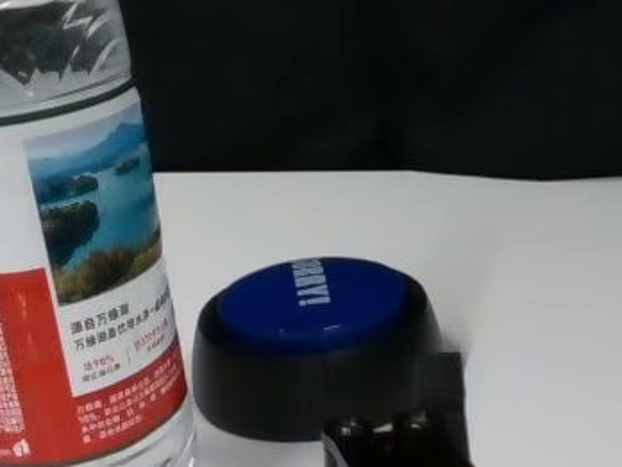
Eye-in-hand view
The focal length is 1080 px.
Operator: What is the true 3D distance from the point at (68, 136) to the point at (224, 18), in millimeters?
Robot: 367mm
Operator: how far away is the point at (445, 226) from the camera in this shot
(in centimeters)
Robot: 52.7cm
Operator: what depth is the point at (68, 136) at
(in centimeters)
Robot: 25.7cm
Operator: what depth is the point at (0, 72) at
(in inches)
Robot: 9.7in
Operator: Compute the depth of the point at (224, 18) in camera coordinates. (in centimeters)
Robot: 61.1cm
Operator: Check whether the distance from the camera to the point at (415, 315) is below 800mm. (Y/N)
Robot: Y
